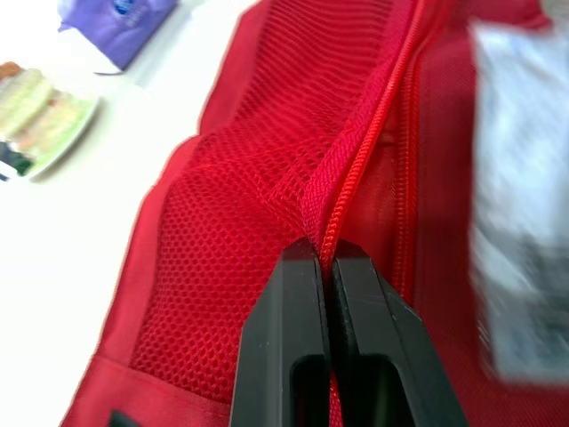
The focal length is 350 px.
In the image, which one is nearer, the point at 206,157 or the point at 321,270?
the point at 321,270

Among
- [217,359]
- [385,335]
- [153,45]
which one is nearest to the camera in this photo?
[385,335]

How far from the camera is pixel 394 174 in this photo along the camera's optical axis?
104 mm

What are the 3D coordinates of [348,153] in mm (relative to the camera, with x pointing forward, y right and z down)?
(93, 17, -16)

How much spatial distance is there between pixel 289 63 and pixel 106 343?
5.40 inches

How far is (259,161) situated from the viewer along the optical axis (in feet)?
0.44

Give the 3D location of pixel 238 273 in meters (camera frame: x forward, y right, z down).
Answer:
(0.116, -0.015, 0.020)

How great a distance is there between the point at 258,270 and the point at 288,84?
84 mm

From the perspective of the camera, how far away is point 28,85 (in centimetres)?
28.7

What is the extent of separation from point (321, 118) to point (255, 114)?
37mm

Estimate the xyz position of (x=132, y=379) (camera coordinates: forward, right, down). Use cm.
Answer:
(11.9, -5.2, 5.7)

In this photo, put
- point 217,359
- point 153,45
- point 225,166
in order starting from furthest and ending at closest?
point 153,45 > point 225,166 > point 217,359

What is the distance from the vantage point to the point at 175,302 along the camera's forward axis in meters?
0.12

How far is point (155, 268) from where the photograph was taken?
0.446ft

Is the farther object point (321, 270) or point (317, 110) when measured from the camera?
point (317, 110)

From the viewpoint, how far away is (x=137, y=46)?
36.5 cm

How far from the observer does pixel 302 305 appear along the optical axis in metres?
0.06

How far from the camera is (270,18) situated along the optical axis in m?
0.16

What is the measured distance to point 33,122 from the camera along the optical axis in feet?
0.97

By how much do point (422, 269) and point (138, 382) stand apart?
99 millimetres

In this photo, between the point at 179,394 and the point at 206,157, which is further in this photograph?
the point at 206,157

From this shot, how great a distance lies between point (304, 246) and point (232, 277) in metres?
0.05

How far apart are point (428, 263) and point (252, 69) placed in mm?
119
